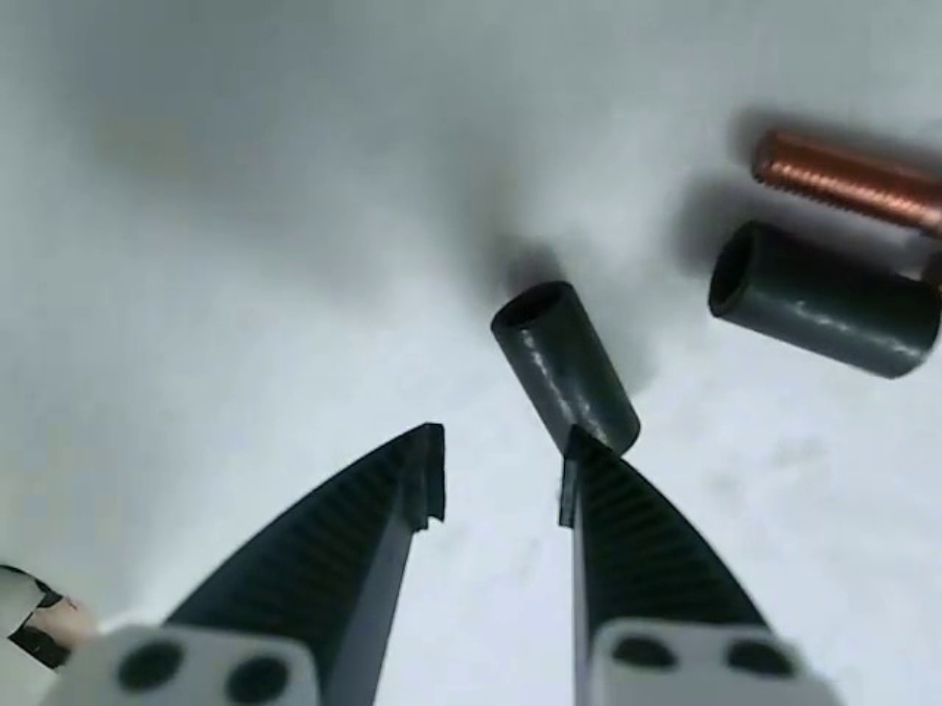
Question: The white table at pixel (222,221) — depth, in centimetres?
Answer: It's roughly 13.7 cm from the lens.

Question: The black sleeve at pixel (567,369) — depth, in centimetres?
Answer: It's roughly 12.5 cm from the lens.

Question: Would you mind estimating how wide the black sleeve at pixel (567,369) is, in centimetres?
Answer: Probably around 1.8 cm.

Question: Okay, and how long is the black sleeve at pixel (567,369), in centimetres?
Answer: I'd say 3.3 cm.

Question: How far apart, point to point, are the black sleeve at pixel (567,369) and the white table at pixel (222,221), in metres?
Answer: Roughly 0.077 m in a straight line.

